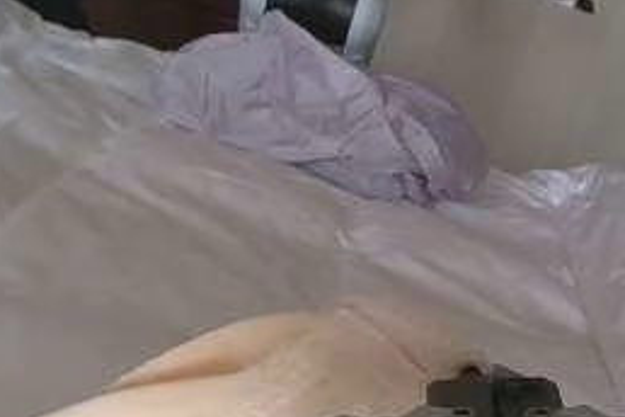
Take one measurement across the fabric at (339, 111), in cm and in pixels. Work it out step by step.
Real size ≈ 43.7 cm
Edges: (182, 51), (484, 168)
Size in pixels = √((484 - 182)² + (168 - 51)²) = 324 px
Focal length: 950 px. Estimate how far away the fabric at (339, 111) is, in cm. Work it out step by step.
Distance = focal length · real size / size in pixels = 950 · 43.7 / 324 = 128.1 cm
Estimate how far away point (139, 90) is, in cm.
128.5
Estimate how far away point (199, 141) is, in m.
1.155
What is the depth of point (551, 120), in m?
3.547
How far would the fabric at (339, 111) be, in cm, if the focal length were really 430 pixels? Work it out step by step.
Distance = focal length · real size / size in pixels = 430 · 43.7 / 324 = 58.0 cm
